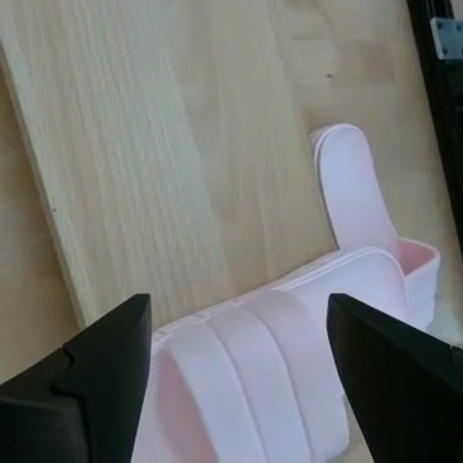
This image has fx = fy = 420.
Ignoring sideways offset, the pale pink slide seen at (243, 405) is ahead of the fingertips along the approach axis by 5.4 centimeters.
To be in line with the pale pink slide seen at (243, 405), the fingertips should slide 0.8 centimeters to the right.
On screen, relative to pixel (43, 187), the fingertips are lower.
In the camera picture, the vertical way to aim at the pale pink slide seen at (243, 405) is down.
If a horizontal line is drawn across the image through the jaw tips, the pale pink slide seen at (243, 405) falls below it.
